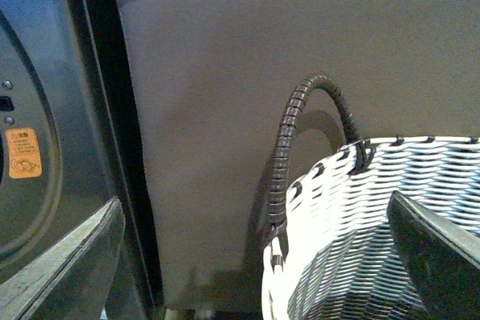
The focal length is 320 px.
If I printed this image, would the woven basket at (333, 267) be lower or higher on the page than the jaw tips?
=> Lower.
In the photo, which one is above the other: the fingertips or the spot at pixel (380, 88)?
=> The spot at pixel (380, 88).
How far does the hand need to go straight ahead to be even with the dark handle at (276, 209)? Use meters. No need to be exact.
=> 0.07 meters.
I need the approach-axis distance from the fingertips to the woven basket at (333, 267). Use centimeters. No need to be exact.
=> 16 centimeters.
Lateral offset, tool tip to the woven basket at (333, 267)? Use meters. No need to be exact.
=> 0.12 meters to the right.
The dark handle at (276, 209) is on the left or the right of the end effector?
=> Right.
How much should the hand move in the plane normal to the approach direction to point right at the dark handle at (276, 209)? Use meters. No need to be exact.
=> 0.02 meters to the right, 0.07 meters down.
